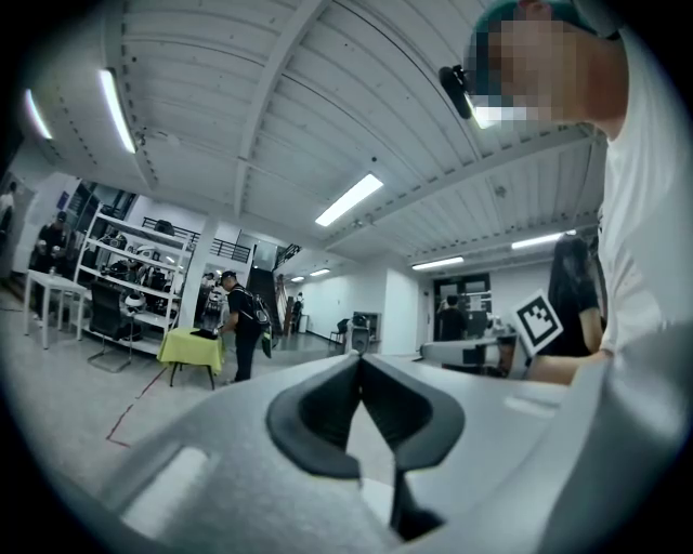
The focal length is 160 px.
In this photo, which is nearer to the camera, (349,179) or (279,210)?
(349,179)

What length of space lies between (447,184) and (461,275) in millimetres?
4272

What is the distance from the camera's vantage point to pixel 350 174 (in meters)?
2.173

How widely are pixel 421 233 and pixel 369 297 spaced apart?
7.089 feet

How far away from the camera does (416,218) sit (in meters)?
2.953

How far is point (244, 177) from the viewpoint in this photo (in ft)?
6.687

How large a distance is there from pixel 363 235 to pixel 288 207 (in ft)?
5.898

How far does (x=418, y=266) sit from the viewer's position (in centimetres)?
410.9

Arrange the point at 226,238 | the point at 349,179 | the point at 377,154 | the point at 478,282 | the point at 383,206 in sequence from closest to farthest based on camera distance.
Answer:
the point at 377,154, the point at 349,179, the point at 383,206, the point at 478,282, the point at 226,238

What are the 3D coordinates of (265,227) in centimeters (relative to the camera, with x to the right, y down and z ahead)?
(-201.3, -114.2, 352.1)

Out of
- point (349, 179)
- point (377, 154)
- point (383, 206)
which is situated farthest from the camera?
point (383, 206)

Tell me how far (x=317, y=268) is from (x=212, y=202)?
372.9 centimetres

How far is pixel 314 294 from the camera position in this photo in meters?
6.415

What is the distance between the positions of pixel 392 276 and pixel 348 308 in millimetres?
1726

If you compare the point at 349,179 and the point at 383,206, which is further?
the point at 383,206

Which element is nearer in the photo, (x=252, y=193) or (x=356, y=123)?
(x=356, y=123)

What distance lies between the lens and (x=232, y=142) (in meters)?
1.554

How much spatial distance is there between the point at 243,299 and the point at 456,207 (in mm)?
3654

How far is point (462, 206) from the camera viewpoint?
2378 mm

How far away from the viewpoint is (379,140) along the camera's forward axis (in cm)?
158.3

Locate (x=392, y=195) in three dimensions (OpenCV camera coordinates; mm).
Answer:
(684, -1338, 2499)

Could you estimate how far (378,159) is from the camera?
1.869 metres

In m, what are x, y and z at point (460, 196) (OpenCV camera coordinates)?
(1.758, -1.282, 2.184)
